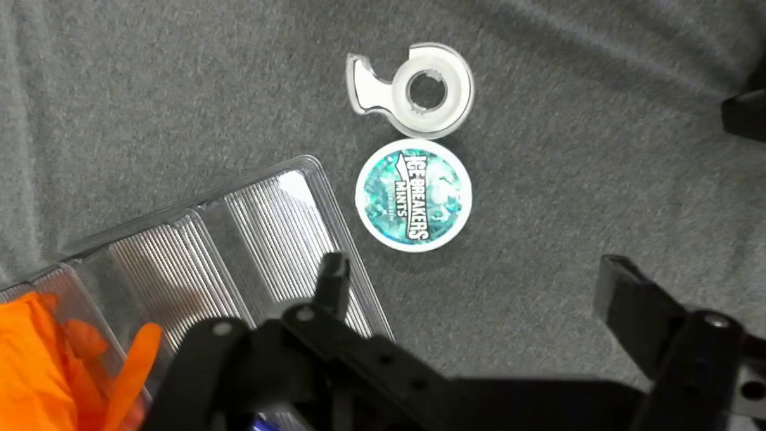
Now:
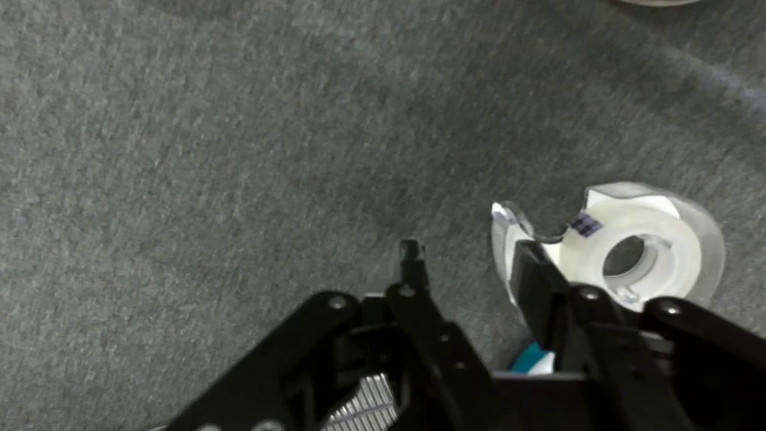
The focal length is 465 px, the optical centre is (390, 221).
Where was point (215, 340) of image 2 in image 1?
[190, 153]
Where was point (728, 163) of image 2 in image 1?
[482, 34]
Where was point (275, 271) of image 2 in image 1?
[222, 107]
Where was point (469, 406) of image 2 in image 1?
on the gripper
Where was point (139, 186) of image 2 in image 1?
[146, 54]
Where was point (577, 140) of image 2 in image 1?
[388, 20]
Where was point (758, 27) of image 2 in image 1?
out of view
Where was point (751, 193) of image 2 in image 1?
[500, 54]
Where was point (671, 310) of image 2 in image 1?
on the gripper
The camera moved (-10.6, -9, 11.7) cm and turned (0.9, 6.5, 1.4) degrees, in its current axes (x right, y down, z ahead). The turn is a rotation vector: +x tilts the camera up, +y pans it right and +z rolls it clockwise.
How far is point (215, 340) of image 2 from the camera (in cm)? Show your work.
In image 1: (190, 153)
Lens distortion: small
With the camera's turn undone = (190, 153) rotated by (-0.9, -6.5, -1.4) degrees = (123, 163)
Disparity in y = 163 - 340 = -177 px
Pixels from centre = 163 - 221 = -58 px
Depth = (focal length * move down - pixels from centre * move ahead) / disparity = (465 * (-9) - (-58) * 11.7) / (-177) = (-4185 - (-678.6)) / (-177) = -3506.4 / (-177) = 19.8 cm
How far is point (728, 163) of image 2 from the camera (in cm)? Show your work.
In image 1: (482, 34)
Lens distortion: small
With the camera's turn undone = (482, 34) rotated by (-0.9, -6.5, -1.4) degrees = (423, 44)
Disparity in x = 423 - 728 = -305 px
Pixels from centre = 423 - 390 = 33 px
Depth = (focal length * move right - pixels from centre * move ahead) / disparity = (465 * (-10.6) - 33 * 11.7) / (-305) = (-4929 - 386.1) / (-305) = -5315.1 / (-305) = 17.4 cm
